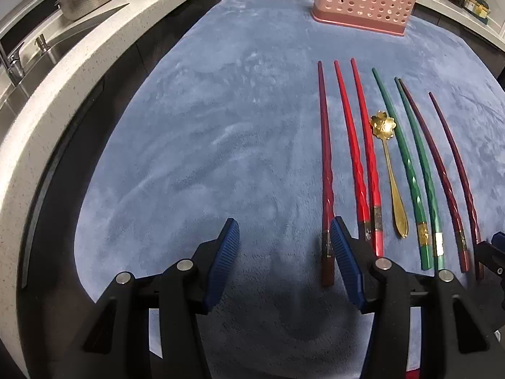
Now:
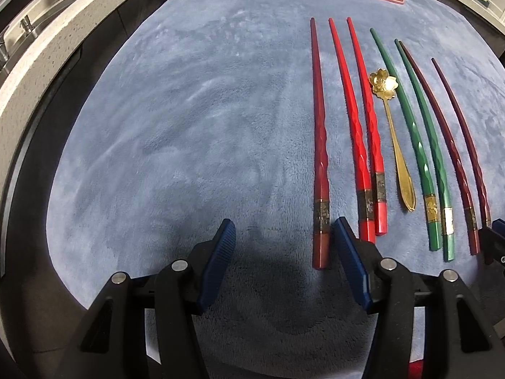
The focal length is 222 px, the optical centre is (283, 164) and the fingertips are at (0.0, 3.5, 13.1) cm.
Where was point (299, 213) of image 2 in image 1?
[310, 242]
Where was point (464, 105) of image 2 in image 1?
[458, 136]
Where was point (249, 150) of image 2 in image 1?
[267, 190]
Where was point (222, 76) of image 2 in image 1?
[241, 122]
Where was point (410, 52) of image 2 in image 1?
[409, 89]
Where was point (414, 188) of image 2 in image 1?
[407, 218]
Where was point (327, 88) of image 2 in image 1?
[333, 132]
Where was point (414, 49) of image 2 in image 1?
[412, 85]
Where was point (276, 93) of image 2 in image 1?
[289, 138]
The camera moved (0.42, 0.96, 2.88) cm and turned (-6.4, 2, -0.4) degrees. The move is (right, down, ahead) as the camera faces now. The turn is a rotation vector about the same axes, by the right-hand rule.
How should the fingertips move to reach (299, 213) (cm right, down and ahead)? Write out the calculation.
Same point in image 1: (310, 242)
Lens distortion: small
With the camera's turn undone = (310, 242) rotated by (6.4, -2, 0.4) degrees = (301, 215)
Parallax in x = 301 - 299 = 2 px, too small to triangulate
Depth: about 12.7 cm
Right of the camera = (x - centre x) * depth / focal length = (299 - 283) * 12.7 / 222 = 0.9 cm
Down from the camera = (y - centre y) * depth / focal length = (213 - 164) * 12.7 / 222 = 2.8 cm
From the fingertips = (right, down, depth) - fingertips = (0.9, 2.8, 12.7) - (0.0, 3.5, 13.1) = (0.9, -0.7, -0.4) cm
Is that point where the fingertips would close? yes
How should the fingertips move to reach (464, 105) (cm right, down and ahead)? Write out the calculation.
Same point in image 1: (458, 136)
Lens distortion: too large to triangulate
Depth: about 18.4 cm
Right of the camera: about 20.7 cm
Down from the camera: about -6.6 cm
From the fingertips = (right, down, depth) - fingertips = (20.7, -6.6, 18.4) - (0.0, 3.5, 13.1) = (20.7, -10.1, 5.3) cm
Is that point where the fingertips would close? no
